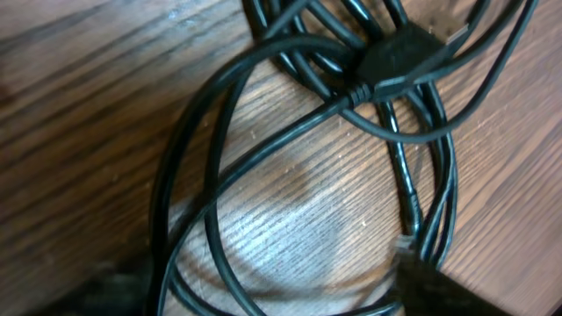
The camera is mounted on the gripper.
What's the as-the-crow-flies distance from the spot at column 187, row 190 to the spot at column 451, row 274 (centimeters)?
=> 17.0 cm
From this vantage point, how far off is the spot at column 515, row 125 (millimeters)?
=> 159 mm
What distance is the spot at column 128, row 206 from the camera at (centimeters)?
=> 9.1 cm
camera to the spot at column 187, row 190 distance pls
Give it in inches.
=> 3.8 in
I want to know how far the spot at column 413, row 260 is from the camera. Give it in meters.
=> 0.081 m
